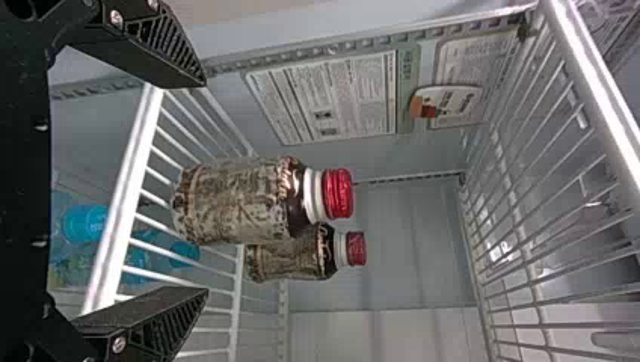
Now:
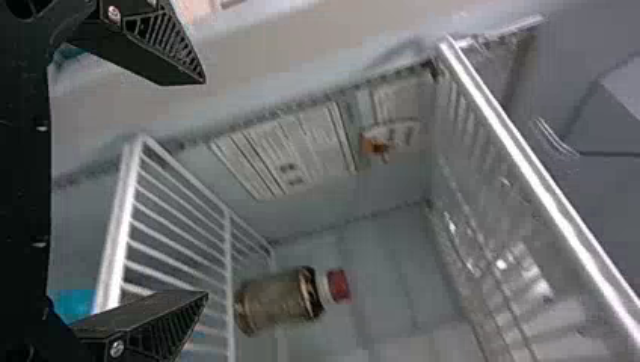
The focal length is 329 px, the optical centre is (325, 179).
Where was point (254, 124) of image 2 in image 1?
[297, 59]
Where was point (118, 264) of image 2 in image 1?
[132, 191]
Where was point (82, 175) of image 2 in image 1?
[103, 85]
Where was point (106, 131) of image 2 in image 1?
hidden
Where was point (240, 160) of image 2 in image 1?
[274, 98]
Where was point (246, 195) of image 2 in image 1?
[273, 136]
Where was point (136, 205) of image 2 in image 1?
[158, 129]
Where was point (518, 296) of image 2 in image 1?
[555, 302]
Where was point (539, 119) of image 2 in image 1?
hidden
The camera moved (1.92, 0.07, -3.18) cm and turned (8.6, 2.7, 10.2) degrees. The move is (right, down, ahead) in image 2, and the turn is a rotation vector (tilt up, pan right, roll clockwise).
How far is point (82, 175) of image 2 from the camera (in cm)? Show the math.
In image 1: (103, 85)
Lens distortion: small
With the camera's turn undone = (103, 85) rotated by (-8.6, -2.7, -10.2) degrees = (76, 176)
Parallax in x = 76 - 82 = -6 px, too small to triangulate
Depth ≈ 34.2 cm
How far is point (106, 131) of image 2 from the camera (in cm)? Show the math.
In image 1: hidden, so can't triangulate
Depth ≈ 30.4 cm
